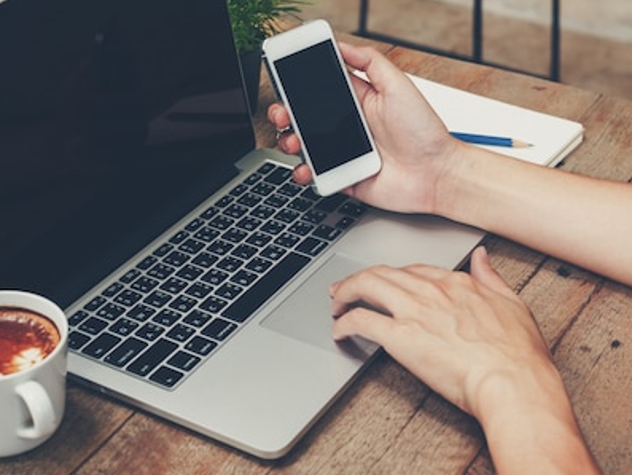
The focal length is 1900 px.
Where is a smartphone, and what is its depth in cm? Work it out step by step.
Location: (322, 105)
Endpoints: (293, 29), (352, 184)
Size in pixels = √((352 - 293)² + (184 - 29)²) = 166 px
Real size ≈ 12.0 cm
Depth = focal length × real size / size in pixels = 1900 × 12.0 / 166 = 137.3 cm
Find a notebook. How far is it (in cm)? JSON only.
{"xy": [156, 195], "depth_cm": 135.5}
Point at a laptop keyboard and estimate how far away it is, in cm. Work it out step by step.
Location: (209, 278)
Endpoints: (94, 357), (343, 195)
Size in pixels = √((343 - 94)² + (357 - 195)²) = 297 px
Real size ≈ 20.2 cm
Depth = focal length × real size / size in pixels = 1900 × 20.2 / 297 = 129.2 cm
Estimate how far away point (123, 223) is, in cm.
132.7
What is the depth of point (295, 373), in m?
1.211
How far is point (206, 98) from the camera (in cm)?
140.1
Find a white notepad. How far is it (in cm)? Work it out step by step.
Location: (503, 123)
Endpoints: (409, 77), (575, 147)
Size in pixels = √((575 - 409)² + (147 - 77)²) = 180 px
Real size ≈ 14.2 cm
Depth = focal length × real size / size in pixels = 1900 × 14.2 / 180 = 149.9 cm
